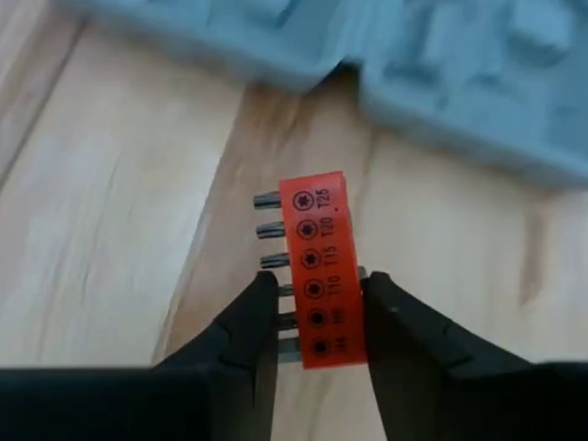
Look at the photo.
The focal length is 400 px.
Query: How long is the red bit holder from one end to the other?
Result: 0.048m
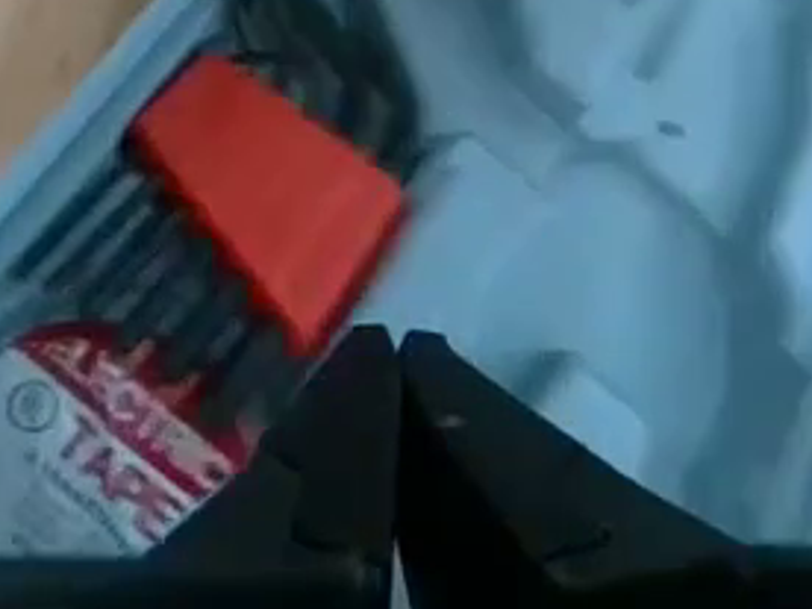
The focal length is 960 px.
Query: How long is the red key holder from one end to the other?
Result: 0.037m
